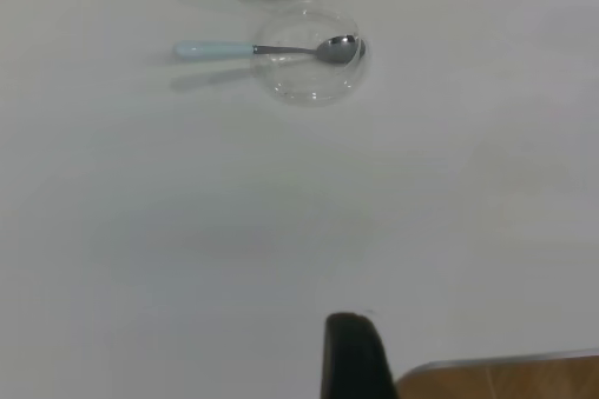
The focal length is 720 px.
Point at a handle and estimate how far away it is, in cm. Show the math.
Location: (186, 50)
Opposite edges: (175, 50), (252, 50)
Size in pixels = 252 - 175 = 77 px
Physical size ≈ 6.1 cm
Depth = focal length * physical size / size in pixels = 720 * 6.1 / 77 = 57.0 cm
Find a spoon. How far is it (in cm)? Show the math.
Location: (337, 50)
Opposite edges: (175, 50), (356, 50)
Size in pixels = 356 - 175 = 181 px
Physical size ≈ 14.1 cm
Depth = focal length * physical size / size in pixels = 720 * 14.1 / 181 = 56.1 cm
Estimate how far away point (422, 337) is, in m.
0.464
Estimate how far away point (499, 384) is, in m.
1.208
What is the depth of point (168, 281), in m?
0.483
